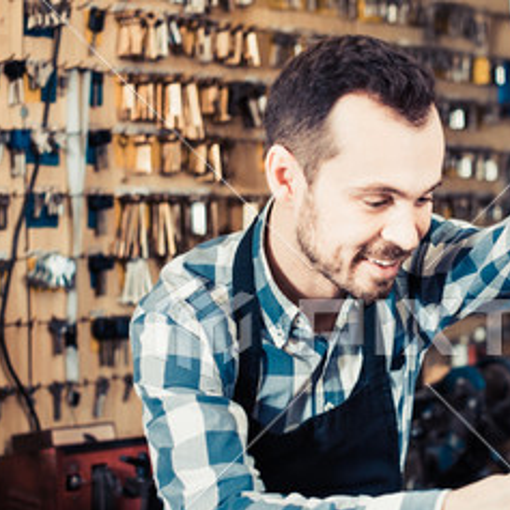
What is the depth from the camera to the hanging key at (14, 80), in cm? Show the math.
Edge pixels: (12, 60), (19, 104)
Real size across the line of sight ≈ 14.0 cm
Size in the image = √((19 − 12)² + (104 − 60)²) = 45 px
Focal length ≈ 1210 px
Depth = focal length × real size / size in the image = 1210 × 14.0 / 45 = 376.4 cm
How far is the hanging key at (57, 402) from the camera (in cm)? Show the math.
Edge pixels: (56, 382), (56, 421)
Real size across the line of sight ≈ 13.1 cm
Size in the image = 421 − 382 = 39 px
Depth = focal length × real size / size in the image = 1210 × 13.1 / 39 = 406.4 cm
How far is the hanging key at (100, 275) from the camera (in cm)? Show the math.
Edge pixels: (100, 254), (100, 296)
Real size across the line of sight ≈ 14.1 cm
Size in the image = 296 − 254 = 42 px
Depth = focal length × real size / size in the image = 1210 × 14.1 / 42 = 406.2 cm
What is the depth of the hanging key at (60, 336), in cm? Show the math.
Edge pixels: (55, 318), (55, 354)
Real size across the line of sight ≈ 12.2 cm
Size in the image = 354 − 318 = 36 px
Depth = focal length × real size / size in the image = 1210 × 12.2 / 36 = 410.1 cm
